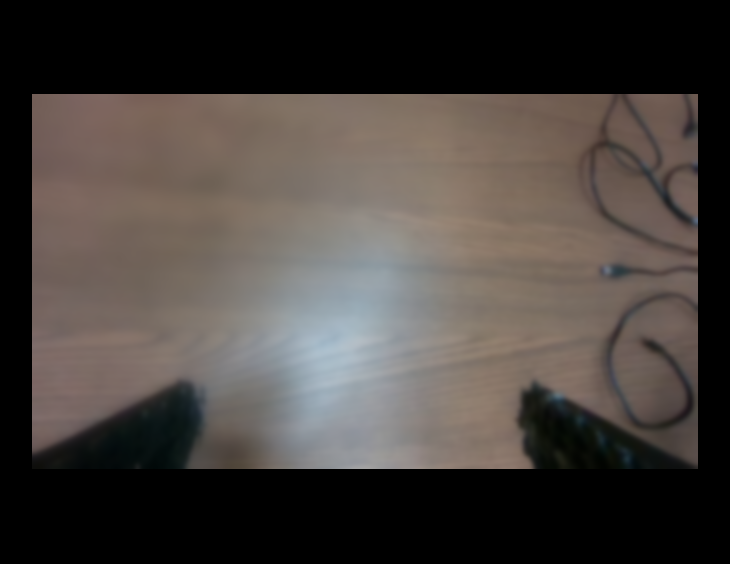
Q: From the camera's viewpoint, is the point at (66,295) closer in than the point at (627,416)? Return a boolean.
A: True
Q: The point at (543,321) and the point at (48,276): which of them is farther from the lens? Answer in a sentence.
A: The point at (543,321) is further.
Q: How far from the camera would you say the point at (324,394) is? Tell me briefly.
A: Close to 0.363 m.
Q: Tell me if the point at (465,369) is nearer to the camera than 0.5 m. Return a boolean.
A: True
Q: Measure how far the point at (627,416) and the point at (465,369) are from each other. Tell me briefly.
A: Roughly 0.237 m in a straight line.
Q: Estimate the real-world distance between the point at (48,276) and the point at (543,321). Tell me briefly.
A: About 0.570 m.
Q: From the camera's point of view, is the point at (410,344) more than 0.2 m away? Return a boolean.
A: True
